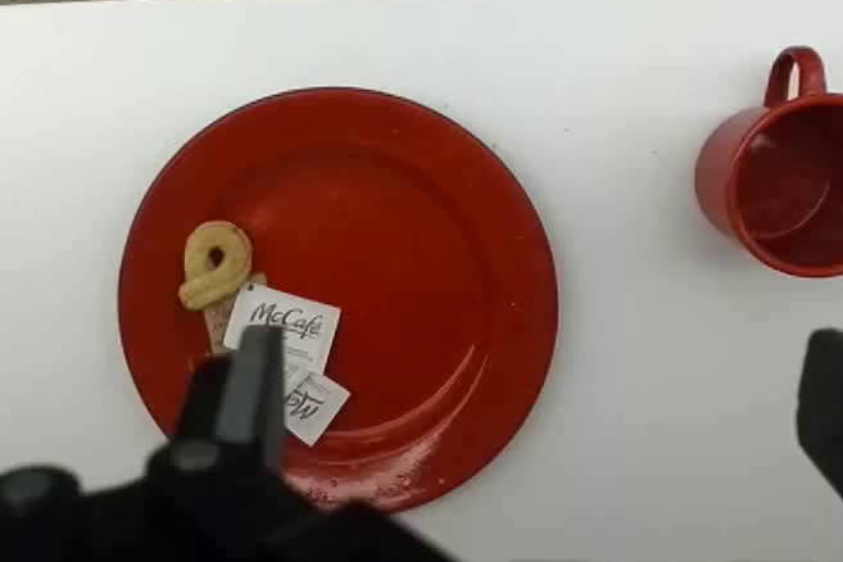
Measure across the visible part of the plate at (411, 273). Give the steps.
Actual size ≈ 26.2 cm
Opposite edges: (143, 201), (545, 378)
Apparent size = √((545 - 143)² + (378 - 201)²) = 439 px
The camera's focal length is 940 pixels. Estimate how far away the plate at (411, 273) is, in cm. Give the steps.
Depth = focal length × actual size / apparent size = 940 × 26.2 / 439 = 56.1 cm
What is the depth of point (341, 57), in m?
0.558
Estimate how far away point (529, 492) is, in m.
0.583
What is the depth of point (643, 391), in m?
0.568
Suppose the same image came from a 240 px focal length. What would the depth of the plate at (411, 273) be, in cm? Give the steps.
Depth = focal length × actual size / apparent size = 240 × 26.2 / 439 = 14.3 cm
